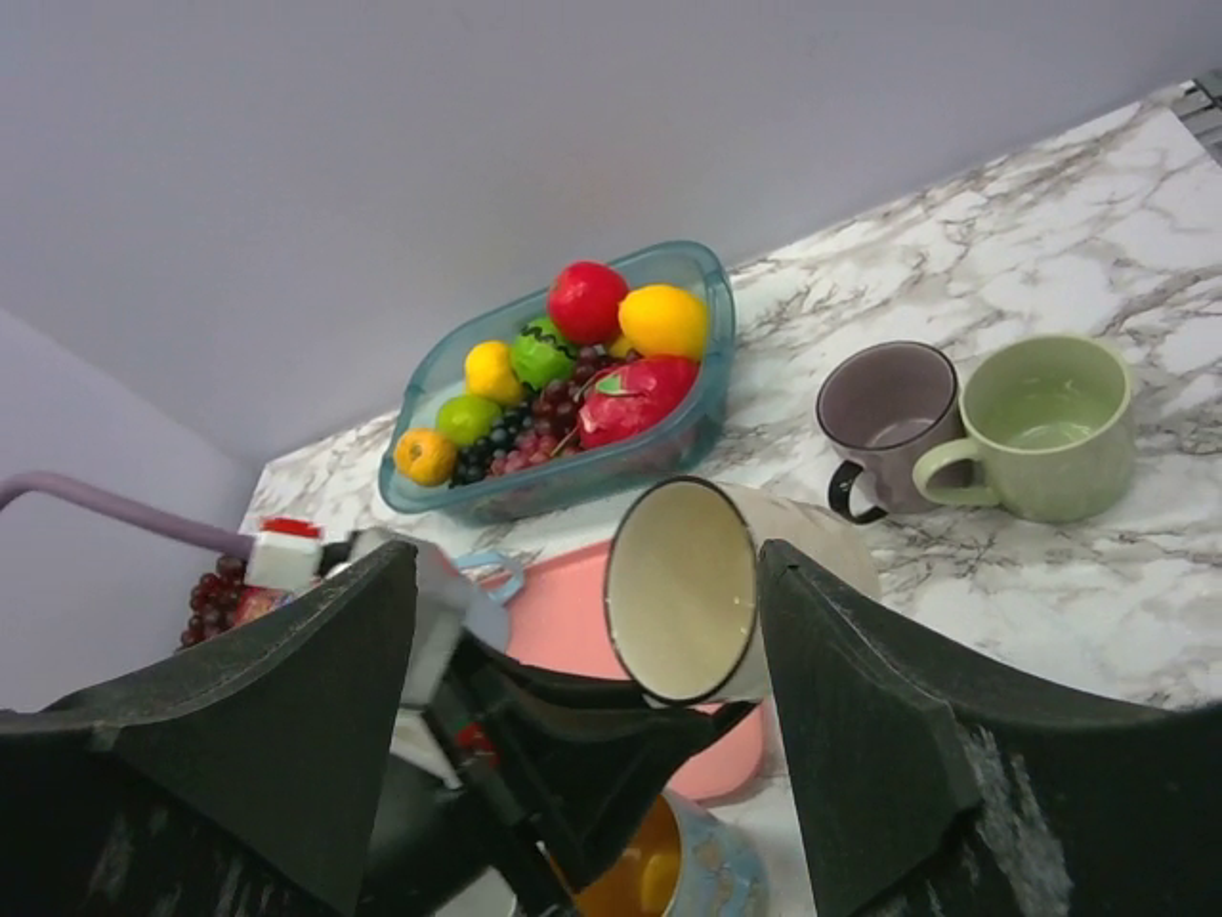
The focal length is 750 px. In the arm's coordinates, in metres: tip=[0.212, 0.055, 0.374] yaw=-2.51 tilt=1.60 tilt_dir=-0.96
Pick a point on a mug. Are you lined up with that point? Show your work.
Mug: pixel (694, 589)
Where the gripper would land, going straight down: (955, 904)
Gap right in the image ≈ -0.042 m
Gap up in the image ≈ 0.092 m
Image right, in the arm's axes = (cos(yaw), sin(yaw)) = (cos(-2.51), sin(-2.51)) = (-0.807, -0.590)
Image up, in the arm's axes = (-sin(yaw), cos(yaw)) = (0.590, -0.807)
Move = gap right × image right + gap up × image up = -0.042 × (-0.807, -0.590) + 0.092 × (0.590, -0.807) = (0.088, -0.049) m
Target = tip + move = (0.212, 0.055) + (0.088, -0.049) = (0.300, 0.006) m
Distance to move = √(0.088² + (-0.049)²) = 0.101 m
Lined up (within 0.02 m)? 0.101 ≥ 0.02, so no
